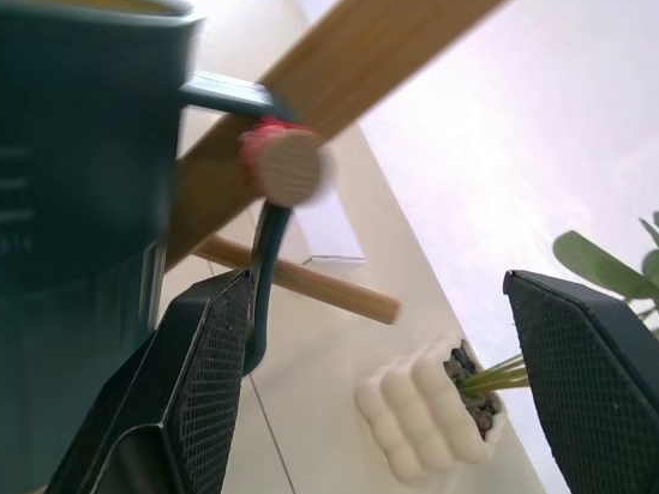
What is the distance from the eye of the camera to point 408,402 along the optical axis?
1.081 feet

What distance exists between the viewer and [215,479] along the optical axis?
7.1cm

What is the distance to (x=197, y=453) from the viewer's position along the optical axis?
6.4 centimetres

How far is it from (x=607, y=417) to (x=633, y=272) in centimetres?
31.2

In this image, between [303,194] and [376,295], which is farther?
[376,295]

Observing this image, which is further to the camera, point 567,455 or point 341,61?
point 341,61

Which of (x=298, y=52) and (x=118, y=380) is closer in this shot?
(x=118, y=380)

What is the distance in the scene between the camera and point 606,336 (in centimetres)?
6.8

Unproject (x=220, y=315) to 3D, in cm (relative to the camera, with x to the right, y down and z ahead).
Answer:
(-1.8, 1.2, 7.9)

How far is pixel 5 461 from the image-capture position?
0.089 m

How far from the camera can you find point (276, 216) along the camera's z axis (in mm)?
109

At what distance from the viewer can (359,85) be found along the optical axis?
0.112 meters

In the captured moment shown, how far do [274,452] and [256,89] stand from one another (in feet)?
0.759

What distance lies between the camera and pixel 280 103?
10.0cm

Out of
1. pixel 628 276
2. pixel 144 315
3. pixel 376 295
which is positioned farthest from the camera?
pixel 628 276

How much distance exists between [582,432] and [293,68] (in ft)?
0.300

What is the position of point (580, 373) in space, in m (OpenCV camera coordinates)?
(0.038, 0.019, 0.074)

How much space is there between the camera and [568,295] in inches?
3.09

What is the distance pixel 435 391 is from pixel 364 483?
0.264 ft

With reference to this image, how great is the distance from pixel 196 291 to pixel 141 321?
0.014m

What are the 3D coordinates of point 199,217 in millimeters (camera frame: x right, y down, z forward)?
(-34, -8, 122)

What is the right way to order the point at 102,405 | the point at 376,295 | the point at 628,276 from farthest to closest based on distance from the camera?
the point at 628,276
the point at 376,295
the point at 102,405

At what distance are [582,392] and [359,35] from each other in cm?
8.3
